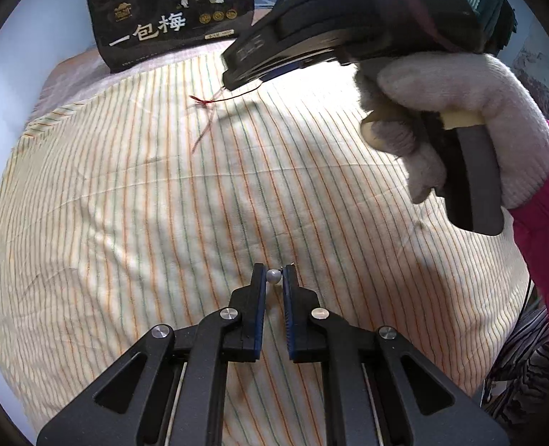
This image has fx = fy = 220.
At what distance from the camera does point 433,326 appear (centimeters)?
Estimated at 12.6 centimeters.

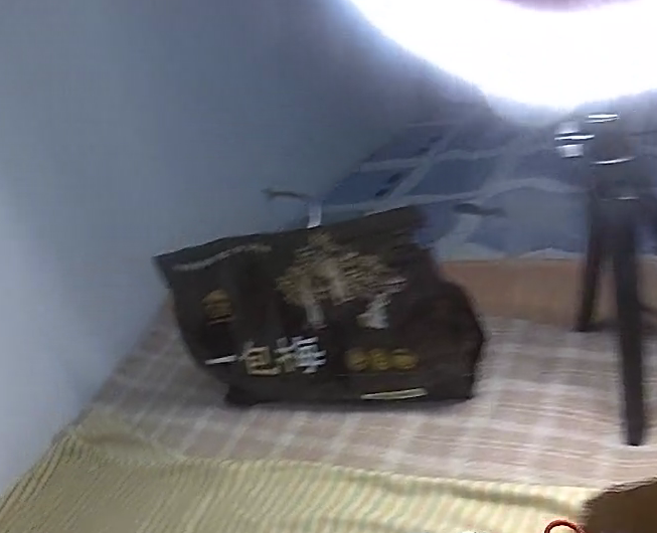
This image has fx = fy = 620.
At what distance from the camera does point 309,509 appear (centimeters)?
Estimated at 39.1 centimeters.

